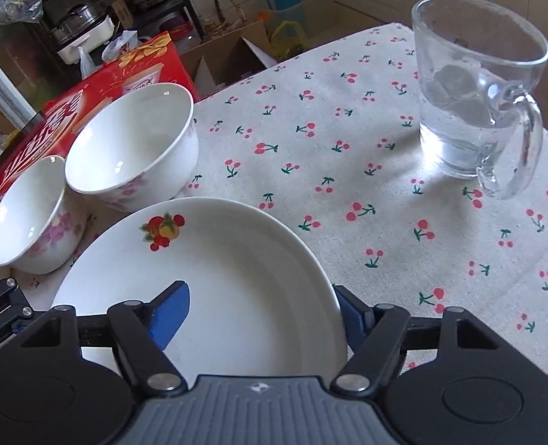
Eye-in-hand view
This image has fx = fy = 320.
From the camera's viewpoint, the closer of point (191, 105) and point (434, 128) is point (434, 128).
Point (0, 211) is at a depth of 218mm.
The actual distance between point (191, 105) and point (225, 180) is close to 59mm.
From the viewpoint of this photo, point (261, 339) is 152mm away.
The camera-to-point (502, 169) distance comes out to 175mm.
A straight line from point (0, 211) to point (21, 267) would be 80mm long.
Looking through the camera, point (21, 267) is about 191mm away.
